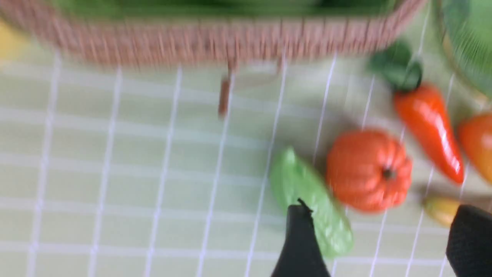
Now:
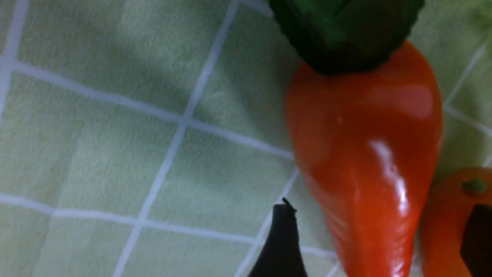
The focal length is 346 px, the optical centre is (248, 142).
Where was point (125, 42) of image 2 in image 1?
[337, 105]
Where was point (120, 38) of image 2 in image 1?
[336, 104]
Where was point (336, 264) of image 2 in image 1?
[426, 178]
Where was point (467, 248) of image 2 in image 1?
on the gripper
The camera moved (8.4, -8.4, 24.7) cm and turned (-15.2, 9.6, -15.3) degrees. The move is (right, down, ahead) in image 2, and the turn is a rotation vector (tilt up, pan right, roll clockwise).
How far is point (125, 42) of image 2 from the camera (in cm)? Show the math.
Same point in image 1: (337, 105)
Lens distortion: small
Without the rotation = (337, 105) rotated by (15.2, -9.6, 15.3) degrees = (300, 29)
Parallax in x = 300 - 125 = 175 px
Pixels from centre = 300 - 248 = 52 px
Depth = (focal length · move right - pixels from centre · move ahead) / parallax = (346 · 8.4 - 52 · 24.7) / 175 = (2906.4 - 1284.4) / 175 = 1622 / 175 = 9.3 cm
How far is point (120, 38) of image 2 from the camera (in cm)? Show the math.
Same point in image 1: (336, 104)
Lens distortion: small
Without the rotation = (336, 104) rotated by (15.2, -9.6, 15.3) degrees = (299, 28)
Parallax in x = 299 - 120 = 179 px
Pixels from centre = 299 - 248 = 51 px
Depth = (focal length · move right - pixels from centre · move ahead) / parallax = (346 · 8.4 - 51 · 24.7) / 179 = (2906.4 - 1259.7) / 179 = 1646.7 / 179 = 9.2 cm
